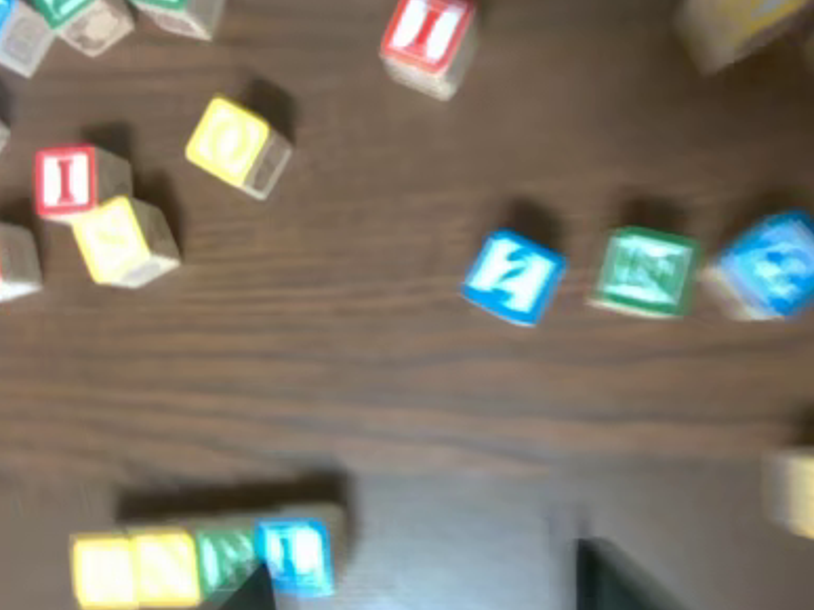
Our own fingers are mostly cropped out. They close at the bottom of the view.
lens-to-green block at (646, 280) distance = 0.263 m.
gripper-closest of the yellow block at (104, 550) and the blue block at (514, 274) = The blue block.
required lateral move for the green block at (646, 280) = Right.
